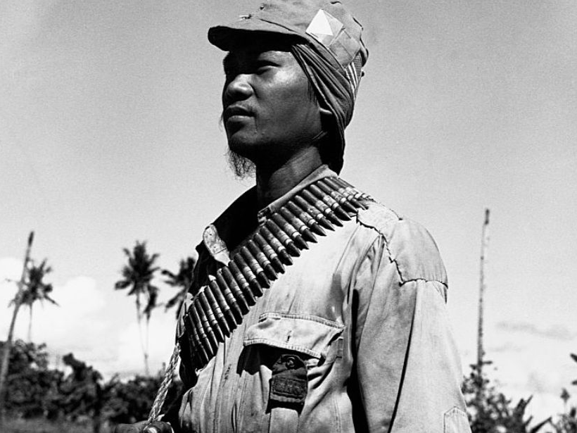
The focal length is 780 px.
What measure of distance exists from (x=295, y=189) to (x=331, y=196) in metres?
0.19

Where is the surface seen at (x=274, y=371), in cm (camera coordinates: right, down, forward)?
(-5, 53, 267)

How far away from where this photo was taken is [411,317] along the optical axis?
2.68 m

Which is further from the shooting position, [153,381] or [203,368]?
[153,381]

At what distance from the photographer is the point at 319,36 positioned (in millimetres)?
3213

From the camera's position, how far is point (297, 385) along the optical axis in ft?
8.57

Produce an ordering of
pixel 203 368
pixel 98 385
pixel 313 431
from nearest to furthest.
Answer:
pixel 313 431
pixel 203 368
pixel 98 385

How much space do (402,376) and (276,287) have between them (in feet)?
1.96

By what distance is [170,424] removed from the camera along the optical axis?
327cm

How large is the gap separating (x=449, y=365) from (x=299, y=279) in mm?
624

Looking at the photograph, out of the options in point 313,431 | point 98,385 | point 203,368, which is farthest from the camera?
point 98,385

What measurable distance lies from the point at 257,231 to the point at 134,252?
68.6 m

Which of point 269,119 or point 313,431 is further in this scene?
point 269,119

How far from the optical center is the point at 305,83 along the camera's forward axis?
3.19m

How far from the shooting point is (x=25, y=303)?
66.1m

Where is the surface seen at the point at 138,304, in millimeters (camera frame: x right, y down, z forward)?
(-13738, 8082, 71251)

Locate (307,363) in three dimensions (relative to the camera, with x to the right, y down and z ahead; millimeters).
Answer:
(64, 503, 2653)

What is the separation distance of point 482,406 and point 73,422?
32037 mm

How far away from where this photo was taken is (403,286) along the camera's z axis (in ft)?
8.87

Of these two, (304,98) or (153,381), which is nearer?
(304,98)

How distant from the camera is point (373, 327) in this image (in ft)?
8.85

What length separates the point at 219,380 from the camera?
2.87m

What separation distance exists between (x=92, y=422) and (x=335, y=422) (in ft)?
160
